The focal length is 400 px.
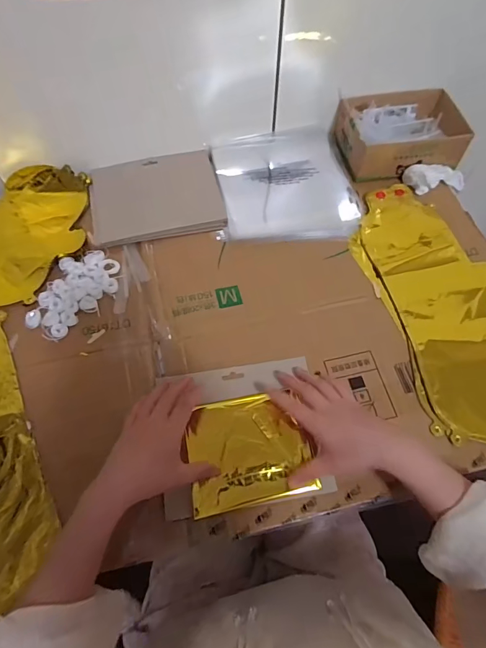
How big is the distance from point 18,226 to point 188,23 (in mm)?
389

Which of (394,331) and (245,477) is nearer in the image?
(245,477)

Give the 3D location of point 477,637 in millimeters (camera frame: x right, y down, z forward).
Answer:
(208, 278, 357)

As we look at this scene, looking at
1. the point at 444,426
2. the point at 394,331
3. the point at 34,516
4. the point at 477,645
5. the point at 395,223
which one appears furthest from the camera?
the point at 395,223

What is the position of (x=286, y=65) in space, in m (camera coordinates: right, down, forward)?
(0.069, -0.407, 0.634)

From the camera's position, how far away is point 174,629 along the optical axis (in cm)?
50.1

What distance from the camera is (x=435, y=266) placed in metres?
0.587

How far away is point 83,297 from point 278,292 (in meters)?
0.270

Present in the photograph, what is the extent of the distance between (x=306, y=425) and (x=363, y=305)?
0.213 metres

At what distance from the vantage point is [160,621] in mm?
540

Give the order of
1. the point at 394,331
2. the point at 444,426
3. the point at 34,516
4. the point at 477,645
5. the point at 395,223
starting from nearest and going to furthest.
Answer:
the point at 477,645
the point at 34,516
the point at 444,426
the point at 394,331
the point at 395,223

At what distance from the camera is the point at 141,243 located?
1.993 feet

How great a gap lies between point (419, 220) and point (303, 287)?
0.222m

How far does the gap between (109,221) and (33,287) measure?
0.152 m

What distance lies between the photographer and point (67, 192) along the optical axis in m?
0.663

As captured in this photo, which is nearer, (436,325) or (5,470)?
(5,470)

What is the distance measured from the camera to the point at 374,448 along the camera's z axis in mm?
412

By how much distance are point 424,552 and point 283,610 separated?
0.155 m

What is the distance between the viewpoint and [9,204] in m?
0.652

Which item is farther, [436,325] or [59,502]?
[436,325]

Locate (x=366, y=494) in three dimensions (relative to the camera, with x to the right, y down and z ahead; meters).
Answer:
(0.140, 0.194, 0.456)

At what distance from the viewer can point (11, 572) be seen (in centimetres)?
41.3

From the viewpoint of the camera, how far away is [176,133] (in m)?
0.674
